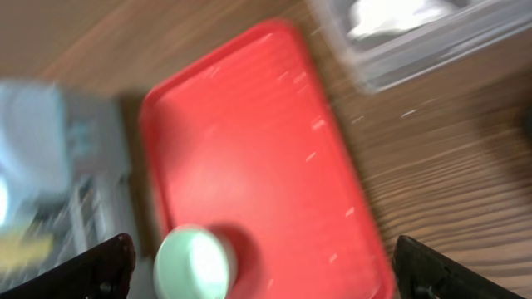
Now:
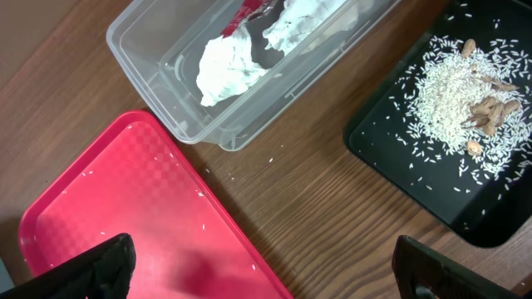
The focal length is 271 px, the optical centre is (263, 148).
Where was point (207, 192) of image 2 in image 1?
[330, 121]
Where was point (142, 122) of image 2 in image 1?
[285, 33]
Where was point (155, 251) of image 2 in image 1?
[256, 161]
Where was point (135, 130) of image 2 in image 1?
[273, 41]
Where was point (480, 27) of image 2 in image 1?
out of view
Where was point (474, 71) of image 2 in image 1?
out of view
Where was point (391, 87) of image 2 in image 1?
out of view
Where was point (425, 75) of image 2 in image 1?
out of view
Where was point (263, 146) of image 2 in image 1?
[406, 96]
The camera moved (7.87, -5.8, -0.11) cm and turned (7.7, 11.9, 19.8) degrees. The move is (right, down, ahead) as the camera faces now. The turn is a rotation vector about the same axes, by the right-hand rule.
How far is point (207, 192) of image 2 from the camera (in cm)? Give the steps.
Match in image 1: (330, 121)
Lens distortion: small
Corrected for the turn = (330, 121) rotated by (-7.7, -11.9, -19.8) degrees = (267, 146)
Parallax in x = 267 - 207 = 60 px
Pixels from centre = 267 - 263 = 4 px
Depth = (focal length * move right - pixels from centre * move ahead) / parallax = (271 * 7.87 - 4 * (-0.11)) / 60 = (2132.77 - (-0.44)) / 60 = 2133.21 / 60 = 35.6 cm
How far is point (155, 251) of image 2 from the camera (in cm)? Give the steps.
Match in image 1: (256, 161)
Lens distortion: small
Corrected for the turn = (256, 161) rotated by (-7.7, -11.9, -19.8) degrees = (211, 210)
Parallax in x = 211 - 155 = 56 px
Pixels from centre = 211 - 263 = -52 px
Depth = (focal length * move right - pixels from centre * move ahead) / parallax = (271 * 7.87 - (-52) * (-0.11)) / 56 = (2132.77 - 5.72) / 56 = 2127.05 / 56 = 38.0 cm
